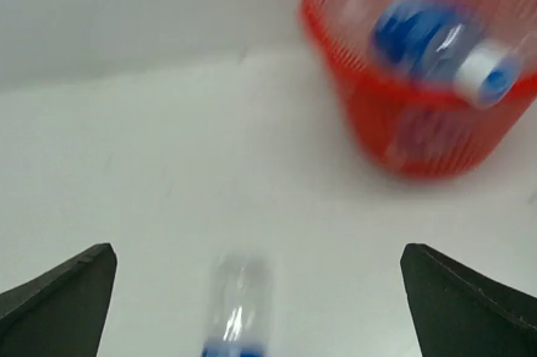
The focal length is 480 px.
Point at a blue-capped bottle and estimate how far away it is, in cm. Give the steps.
Position in the image: (426, 34)
Endpoints: (385, 10), (509, 89)
Apparent size = √((509 - 385)² + (89 - 10)²) = 147 px
Actual size ≈ 11.3 cm
Depth = focal length · actual size / apparent size = 480 · 11.3 / 147 = 36.9 cm
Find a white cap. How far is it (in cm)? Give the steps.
Position in the image: (489, 71)
Endpoints: (466, 58), (508, 90)
Apparent size = √((508 - 466)² + (90 - 58)²) = 53 px
Actual size ≈ 3.6 cm
Depth = focal length · actual size / apparent size = 480 · 3.6 / 53 = 32.6 cm
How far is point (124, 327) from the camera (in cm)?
55.9
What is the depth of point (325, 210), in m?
0.56
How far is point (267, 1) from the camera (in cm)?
59.9
